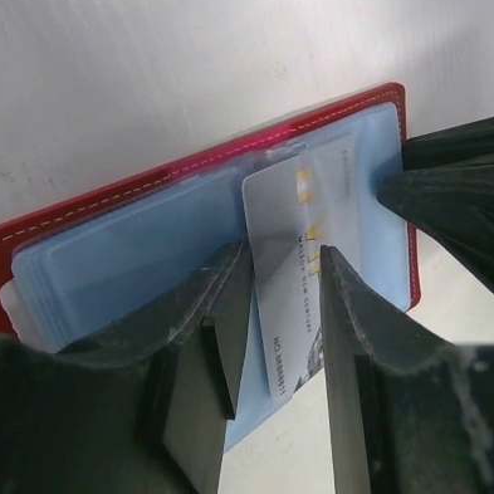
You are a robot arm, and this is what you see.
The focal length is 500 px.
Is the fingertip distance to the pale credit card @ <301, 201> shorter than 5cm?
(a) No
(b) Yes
b
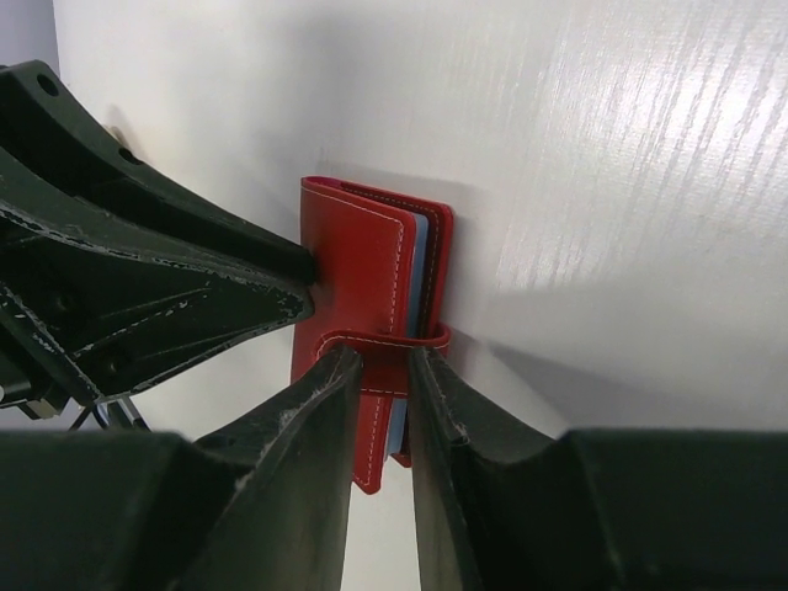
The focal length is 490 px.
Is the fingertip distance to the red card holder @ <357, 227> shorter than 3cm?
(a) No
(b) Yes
a
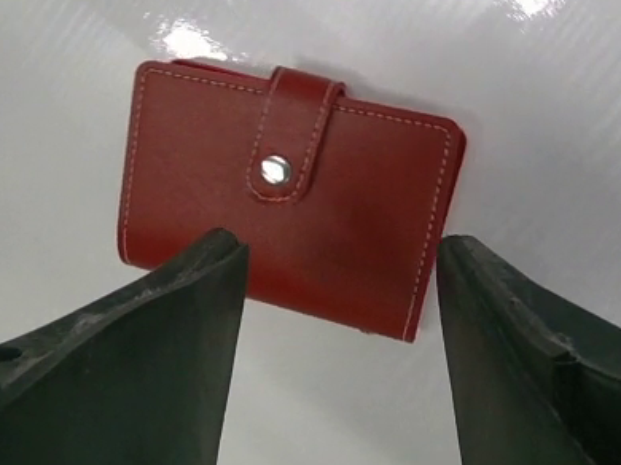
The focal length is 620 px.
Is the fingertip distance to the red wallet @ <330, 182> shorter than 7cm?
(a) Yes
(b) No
a
